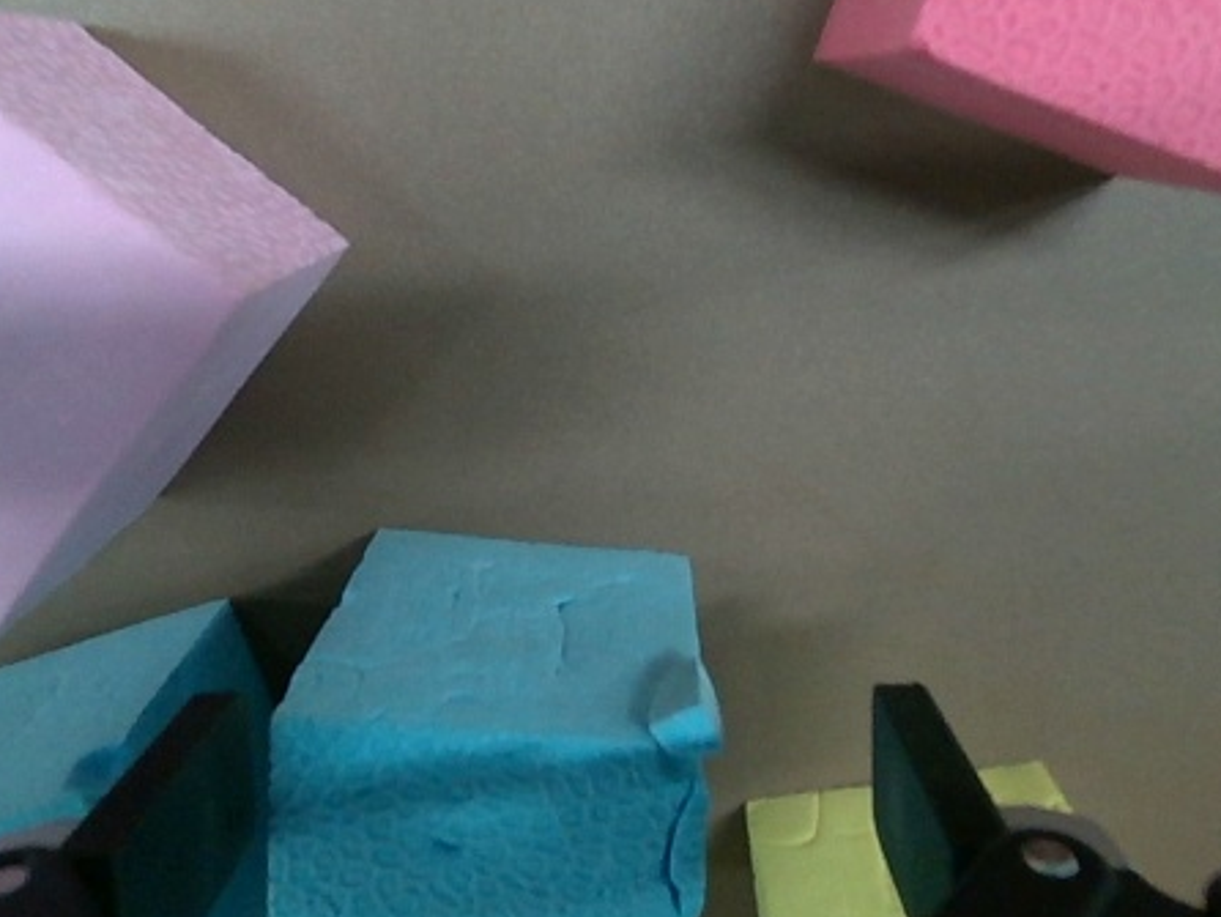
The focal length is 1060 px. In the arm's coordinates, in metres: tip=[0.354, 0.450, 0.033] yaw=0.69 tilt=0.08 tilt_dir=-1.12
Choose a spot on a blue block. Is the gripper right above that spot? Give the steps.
Blue block: at (494, 726)
Going straight down, the gripper lands at: (563, 702)
Offset right in the image ≈ -0.007 m
Offset up in the image ≈ 0.010 m, after correcting for the viewing angle (in raw pixels, the point is below the landing spot)
Image right, in the arm's axes = (cos(yaw), sin(yaw)) = (cos(0.69), sin(0.69)) = (0.771, 0.637)
Image up, in the arm's axes = (-sin(yaw), cos(yaw)) = (-0.637, 0.771)
Move = offset right × image right + offset up × image up = -0.007 × (0.771, 0.637) + 0.010 × (-0.637, 0.771) = (-0.012, 0.003) m
Goal = tip + move = (0.354, 0.450) + (-0.012, 0.003) = (0.342, 0.453) m
Length of the move = √((-0.012)² + 0.003²) = 0.012 m
Lined up (within 0.02 m)? 0.012 < 0.02, so yes
